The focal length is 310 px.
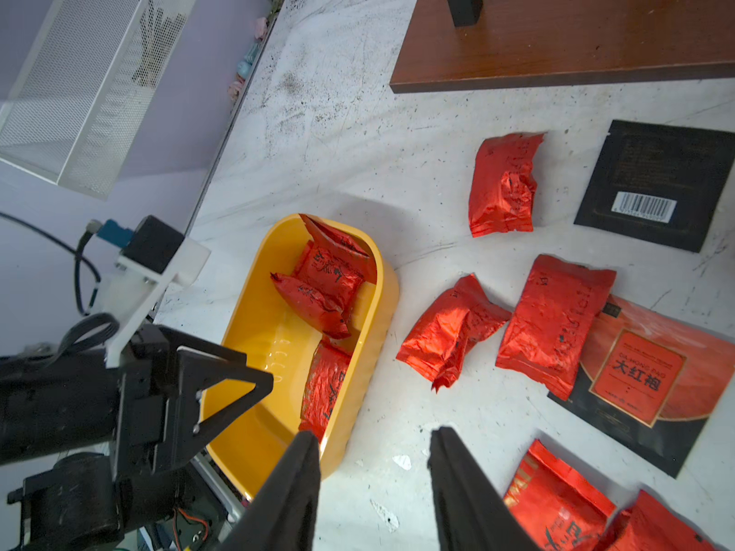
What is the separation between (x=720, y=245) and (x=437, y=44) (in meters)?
0.312

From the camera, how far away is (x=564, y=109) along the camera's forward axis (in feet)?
0.916

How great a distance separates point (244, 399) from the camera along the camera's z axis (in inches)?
9.44

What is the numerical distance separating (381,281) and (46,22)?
53.6cm

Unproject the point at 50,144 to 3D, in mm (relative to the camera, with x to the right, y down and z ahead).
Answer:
(-434, -167, 424)

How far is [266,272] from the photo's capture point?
35.7 cm

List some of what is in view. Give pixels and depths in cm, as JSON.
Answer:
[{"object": "desk", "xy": [414, 143], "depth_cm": 35.3}]

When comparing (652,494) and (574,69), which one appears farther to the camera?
(574,69)

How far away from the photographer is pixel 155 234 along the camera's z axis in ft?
0.693

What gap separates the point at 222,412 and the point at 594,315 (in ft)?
0.902

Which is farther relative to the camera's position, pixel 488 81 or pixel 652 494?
pixel 488 81

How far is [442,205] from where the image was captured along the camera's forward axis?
31.9cm

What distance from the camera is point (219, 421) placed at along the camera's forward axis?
0.223 meters

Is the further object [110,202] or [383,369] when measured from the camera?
[110,202]

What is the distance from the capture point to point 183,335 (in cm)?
26.8

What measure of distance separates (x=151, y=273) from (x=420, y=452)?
253 millimetres

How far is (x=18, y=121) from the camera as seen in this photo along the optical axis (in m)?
0.399

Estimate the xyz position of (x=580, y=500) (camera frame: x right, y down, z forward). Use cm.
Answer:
(14.5, 14.2, 21.0)
